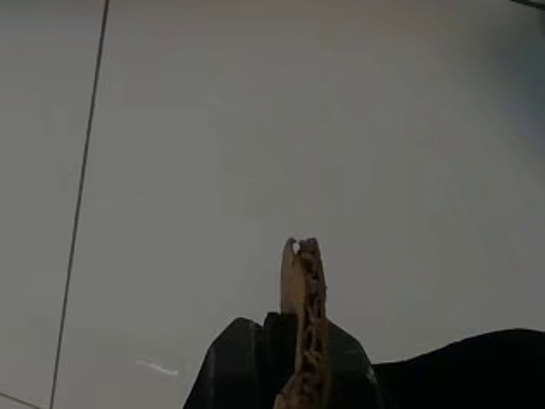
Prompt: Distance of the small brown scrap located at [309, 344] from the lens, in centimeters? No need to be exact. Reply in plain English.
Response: The estimated depth of the small brown scrap located at [309, 344] from the camera is 8 centimeters.

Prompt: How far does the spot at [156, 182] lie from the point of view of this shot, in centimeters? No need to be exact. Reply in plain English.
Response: The spot at [156, 182] sits 65 centimeters from the camera.

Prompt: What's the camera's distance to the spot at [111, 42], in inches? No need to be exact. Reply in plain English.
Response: The camera is separated from the spot at [111, 42] by 24 inches.

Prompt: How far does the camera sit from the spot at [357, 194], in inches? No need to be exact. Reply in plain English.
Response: The range from the camera to the spot at [357, 194] is 24 inches.

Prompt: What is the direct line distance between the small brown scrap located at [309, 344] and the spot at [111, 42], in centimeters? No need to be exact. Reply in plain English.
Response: In the real scene, the small brown scrap located at [309, 344] and the spot at [111, 42] are separated by 56 centimeters, point to point.

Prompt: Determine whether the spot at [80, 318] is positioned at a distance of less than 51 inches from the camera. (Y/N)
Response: Y.

